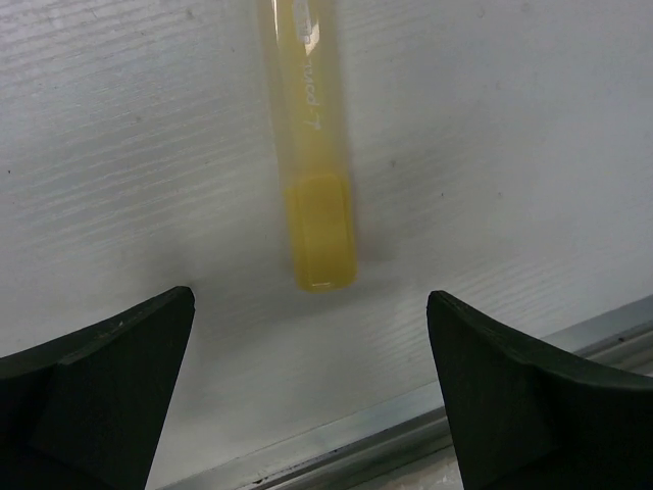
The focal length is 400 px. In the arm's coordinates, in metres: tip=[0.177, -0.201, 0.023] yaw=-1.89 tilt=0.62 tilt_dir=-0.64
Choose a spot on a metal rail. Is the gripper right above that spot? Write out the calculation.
Metal rail: pixel (408, 439)
Spot straight below the gripper: (303, 288)
Gap right in the picture ~ 0.058 m
Gap up in the picture ~ -0.096 m
Picture right, in the arm's axes = (cos(yaw), sin(yaw)) = (cos(-1.89), sin(-1.89)) = (-0.314, -0.949)
Picture up, in the arm's axes = (-sin(yaw), cos(yaw)) = (0.949, -0.314)
Move = gap right * picture right + gap up * picture up = 0.058 * (-0.314, -0.949) + (-0.096) * (0.949, -0.314) = (-0.109, -0.025) m
New position = tip + move = (0.177, -0.201) + (-0.109, -0.025) = (0.068, -0.226) m
Length of the move = sqrt((-0.109)**2 + (-0.025)**2) = 0.112 m
Lined up (within 0.02 m)? 0.112 >= 0.02, so no
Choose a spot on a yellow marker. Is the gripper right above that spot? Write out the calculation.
Yellow marker: pixel (311, 153)
Spot straight below the gripper: (303, 288)
Gap right in the picture ~ 0.002 m
Gap up in the picture ~ 0.052 m
Picture right, in the arm's axes = (cos(yaw), sin(yaw)) = (cos(-1.89), sin(-1.89)) = (-0.314, -0.949)
Picture up, in the arm's axes = (-sin(yaw), cos(yaw)) = (0.949, -0.314)
Move = gap right * picture right + gap up * picture up = 0.002 * (-0.314, -0.949) + 0.052 * (0.949, -0.314) = (0.049, -0.018) m
New position = tip + move = (0.177, -0.201) + (0.049, -0.018) = (0.226, -0.219) m
Length of the move = sqrt(0.049**2 + (-0.018)**2) = 0.052 m
Lined up (within 0.02 m)? 0.052 >= 0.02, so no
